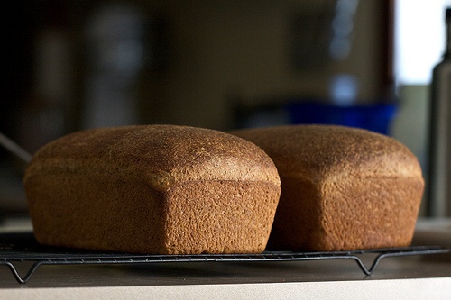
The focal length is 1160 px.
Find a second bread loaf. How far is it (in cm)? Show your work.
Location: (341, 188)
Edge pixels: (233, 132), (417, 212)
Size in pixels = sqrt((417 - 233)**2 + (212 - 132)**2) = 201 px
Real size ~ 17.1 cm
Distance from the camera = focal length * real size / size in pixels = 1160 * 17.1 / 201 = 98.7 cm
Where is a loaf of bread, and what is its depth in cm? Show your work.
Location: (153, 192)
Edge pixels: (25, 188), (278, 194)
Size in pixels = sqrt((278 - 25)**2 + (194 - 188)**2) = 253 px
Real size ~ 19.9 cm
Distance from the camera = focal length * real size / size in pixels = 1160 * 19.9 / 253 = 91.2 cm
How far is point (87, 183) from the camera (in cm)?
94.0
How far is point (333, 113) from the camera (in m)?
1.457
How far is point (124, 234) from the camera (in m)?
0.905
